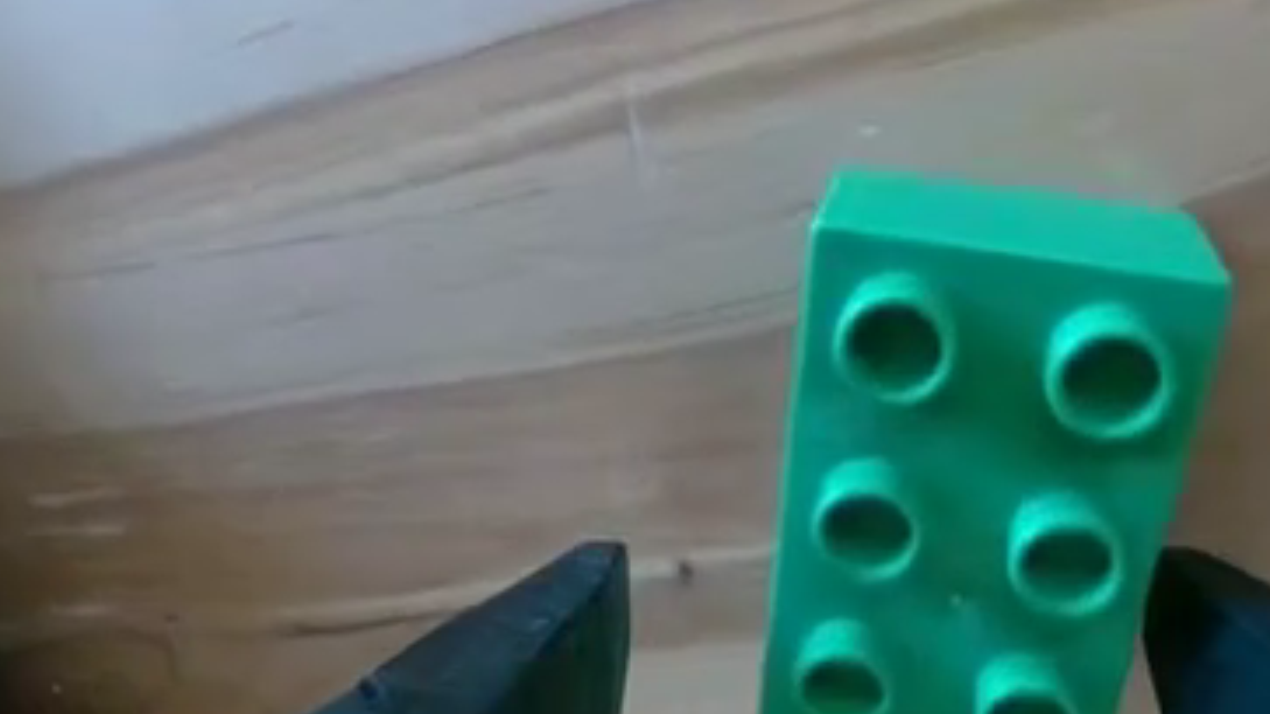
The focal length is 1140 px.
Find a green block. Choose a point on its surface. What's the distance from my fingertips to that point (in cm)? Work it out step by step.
Where the fingertips would meet: pixel (910, 603), depth: about 11.0 cm
Green block: pixel (1012, 330), depth: about 8.3 cm
Ahead = object depth - fingertip depth = 8.3 - 11.0 = -2.7 cm
Right of the fingertips: about 0.5 cm
Down from the fingertips: about -2.5 cm
Distance = sqrt(ahead^2 + right^2 + down^2) = sqrt((-2.7)^2 + 0.5^2 + (-2.5)^2) = 3.7 cm
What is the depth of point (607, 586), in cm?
9.5
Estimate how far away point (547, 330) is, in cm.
11.3
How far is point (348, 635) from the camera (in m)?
0.134
